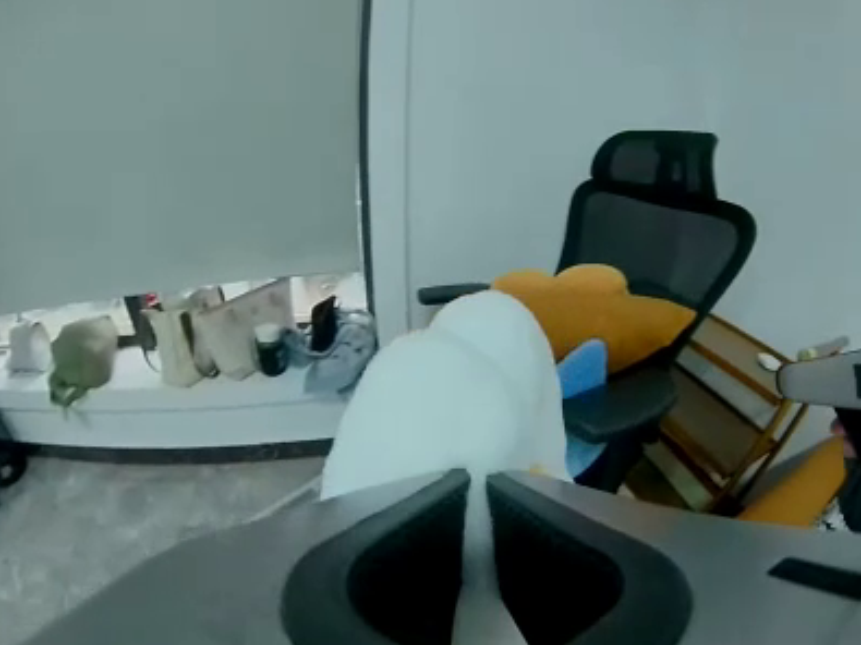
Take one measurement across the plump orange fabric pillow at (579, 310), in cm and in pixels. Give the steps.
True size: about 27.4 cm
Opposite edges: (512, 273), (655, 352)
Size in the image = sqrt((655 - 512)^2 + (352 - 273)^2) = 163 px
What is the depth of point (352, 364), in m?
0.91
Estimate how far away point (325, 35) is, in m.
0.72
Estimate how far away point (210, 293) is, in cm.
90.5
